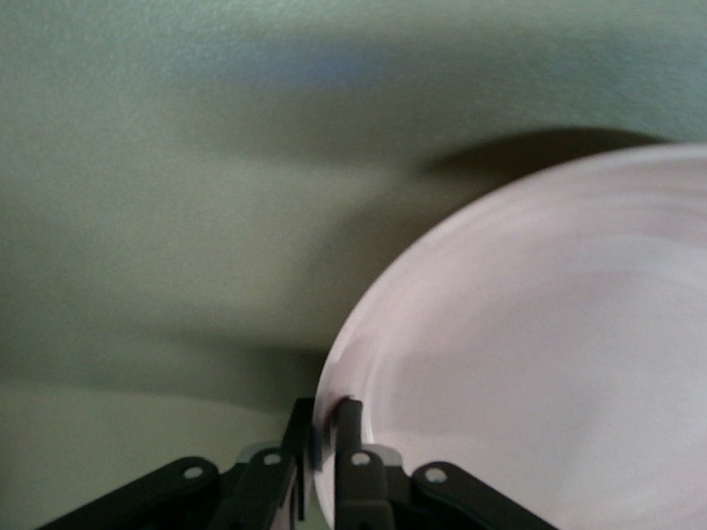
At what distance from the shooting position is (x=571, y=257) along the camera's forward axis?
136mm

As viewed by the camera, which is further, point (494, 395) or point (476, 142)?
point (494, 395)

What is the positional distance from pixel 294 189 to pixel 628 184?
0.093 m

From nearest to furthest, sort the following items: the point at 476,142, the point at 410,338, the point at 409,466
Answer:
the point at 476,142
the point at 410,338
the point at 409,466

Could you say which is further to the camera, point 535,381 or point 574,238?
point 535,381

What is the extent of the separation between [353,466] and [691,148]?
118 mm

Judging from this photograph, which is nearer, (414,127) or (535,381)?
(414,127)

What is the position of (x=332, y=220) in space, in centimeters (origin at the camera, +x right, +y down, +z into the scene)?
(-0.6, -1.4, 13.7)

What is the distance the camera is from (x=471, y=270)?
5.38 inches

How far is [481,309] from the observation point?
14.4 centimetres

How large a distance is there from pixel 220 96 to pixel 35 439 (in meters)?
0.162

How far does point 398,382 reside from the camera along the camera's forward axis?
0.515ft

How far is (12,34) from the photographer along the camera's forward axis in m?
0.118

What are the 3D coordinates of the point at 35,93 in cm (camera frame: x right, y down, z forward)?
(-8.8, -4.8, 12.5)

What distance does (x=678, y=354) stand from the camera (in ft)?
0.485

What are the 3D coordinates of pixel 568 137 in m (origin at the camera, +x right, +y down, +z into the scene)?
(0.060, -0.036, 0.125)

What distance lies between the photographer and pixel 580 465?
6.57 inches

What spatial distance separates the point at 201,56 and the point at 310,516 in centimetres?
18.5

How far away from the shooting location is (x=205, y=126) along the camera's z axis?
12.7 centimetres

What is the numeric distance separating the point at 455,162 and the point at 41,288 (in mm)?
142

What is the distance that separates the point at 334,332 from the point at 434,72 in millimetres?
88

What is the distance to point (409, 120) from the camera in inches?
4.91

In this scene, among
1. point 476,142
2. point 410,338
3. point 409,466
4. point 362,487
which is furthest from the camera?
point 409,466
